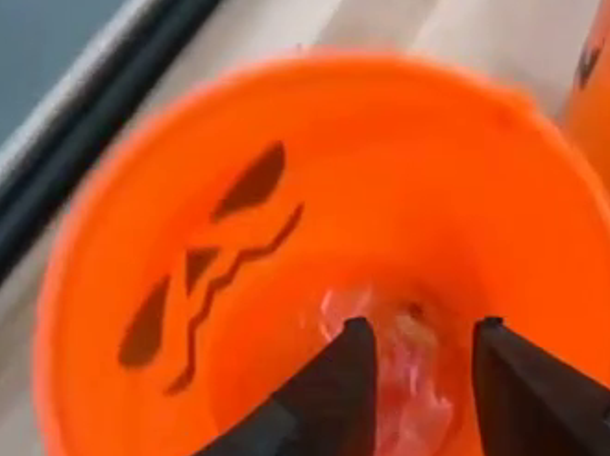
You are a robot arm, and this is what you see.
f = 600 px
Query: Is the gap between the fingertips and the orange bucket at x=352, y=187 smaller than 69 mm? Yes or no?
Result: no
